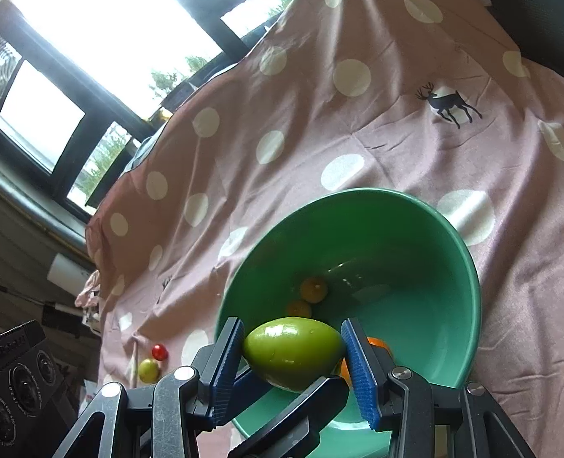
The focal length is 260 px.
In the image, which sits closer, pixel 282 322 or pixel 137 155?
pixel 282 322

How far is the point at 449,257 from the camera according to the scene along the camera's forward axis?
144 mm

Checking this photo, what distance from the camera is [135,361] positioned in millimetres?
375

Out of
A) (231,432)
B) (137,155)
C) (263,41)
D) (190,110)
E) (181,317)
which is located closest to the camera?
(231,432)

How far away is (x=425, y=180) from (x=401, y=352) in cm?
18.4

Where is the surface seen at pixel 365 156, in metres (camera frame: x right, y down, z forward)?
(0.113, -0.102, 0.336)

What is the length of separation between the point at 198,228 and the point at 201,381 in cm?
46.4

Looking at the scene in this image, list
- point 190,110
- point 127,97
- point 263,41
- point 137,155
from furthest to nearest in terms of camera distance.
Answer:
1. point 127,97
2. point 137,155
3. point 190,110
4. point 263,41

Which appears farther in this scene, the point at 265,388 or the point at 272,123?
the point at 272,123

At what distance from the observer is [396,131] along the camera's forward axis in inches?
13.21

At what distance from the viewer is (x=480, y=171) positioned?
22.4 centimetres

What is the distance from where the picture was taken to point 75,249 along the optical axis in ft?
3.47

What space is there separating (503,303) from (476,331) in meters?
0.10

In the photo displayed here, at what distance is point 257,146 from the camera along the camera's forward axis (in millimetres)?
489

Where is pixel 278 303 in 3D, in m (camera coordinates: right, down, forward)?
(-0.004, 0.074, 0.251)

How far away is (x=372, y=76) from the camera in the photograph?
0.36 m

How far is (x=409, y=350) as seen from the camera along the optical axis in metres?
0.17

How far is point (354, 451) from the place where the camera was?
0.11 m

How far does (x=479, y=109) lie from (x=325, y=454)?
0.43 meters

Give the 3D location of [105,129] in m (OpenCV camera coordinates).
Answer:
(-0.859, -0.510, 0.992)

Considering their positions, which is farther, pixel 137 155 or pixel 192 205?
pixel 137 155

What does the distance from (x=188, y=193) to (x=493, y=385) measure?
0.59 m

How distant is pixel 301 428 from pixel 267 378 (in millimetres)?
31
